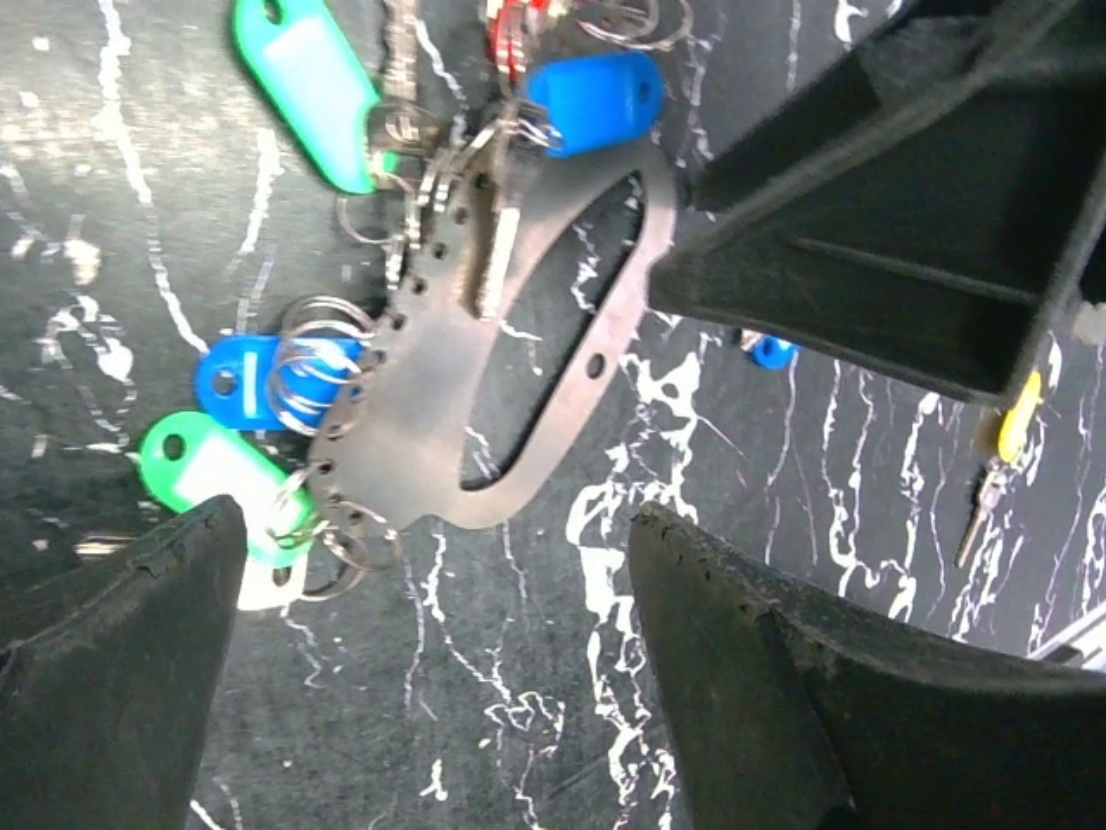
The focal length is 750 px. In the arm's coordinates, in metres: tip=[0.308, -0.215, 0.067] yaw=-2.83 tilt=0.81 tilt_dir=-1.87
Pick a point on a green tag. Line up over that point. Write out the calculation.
Green tag: pixel (203, 466)
Going straight down, the gripper lands at: (351, 460)
Error right in the image: about -0.034 m
Error up in the image: about 0.003 m
Image right, in the arm's axes = (cos(yaw), sin(yaw)) = (cos(-2.83), sin(-2.83)) = (-0.952, -0.307)
Image up, in the arm's axes = (-sin(yaw), cos(yaw)) = (0.307, -0.952)
Move = error right * image right + error up * image up = -0.034 * (-0.952, -0.307) + 0.003 * (0.307, -0.952) = (0.033, 0.008) m
New position = tip + move = (0.308, -0.215) + (0.033, 0.008) = (0.341, -0.207) m
Distance to move = sqrt(0.033^2 + 0.008^2) = 0.034 m
Lined up before moving (within 0.02 m)? 0.034 >= 0.02, so no
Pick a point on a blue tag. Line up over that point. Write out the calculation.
Blue tag: pixel (598, 94)
Going straight down, the gripper lands at: (351, 460)
Error right in the image: about 0.070 m
Error up in the image: about 0.089 m
Image right, in the arm's axes = (cos(yaw), sin(yaw)) = (cos(-2.83), sin(-2.83)) = (-0.952, -0.307)
Image up, in the arm's axes = (-sin(yaw), cos(yaw)) = (0.307, -0.952)
Move = error right * image right + error up * image up = 0.070 * (-0.952, -0.307) + 0.089 * (0.307, -0.952) = (-0.039, -0.106) m
New position = tip + move = (0.308, -0.215) + (-0.039, -0.106) = (0.269, -0.321) m
Distance to move = sqrt((-0.039)^2 + (-0.106)^2) = 0.113 m
Lined up before moving (within 0.02 m)? 0.113 >= 0.02, so no
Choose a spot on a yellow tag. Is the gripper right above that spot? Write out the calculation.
Yellow tag: pixel (1006, 433)
Going straight down, the gripper lands at: (351, 460)
Error right in the image: about 0.351 m
Error up in the image: about -0.041 m (measured parallel to the ground, though from here the point appears above the landing spot)
Image right, in the arm's axes = (cos(yaw), sin(yaw)) = (cos(-2.83), sin(-2.83)) = (-0.952, -0.307)
Image up, in the arm's axes = (-sin(yaw), cos(yaw)) = (0.307, -0.952)
Move = error right * image right + error up * image up = 0.351 * (-0.952, -0.307) + (-0.041) * (0.307, -0.952) = (-0.347, -0.069) m
New position = tip + move = (0.308, -0.215) + (-0.347, -0.069) = (-0.039, -0.284) m
Distance to move = sqrt((-0.347)^2 + (-0.069)^2) = 0.354 m
Lined up (within 0.02 m)? 0.354 >= 0.02, so no
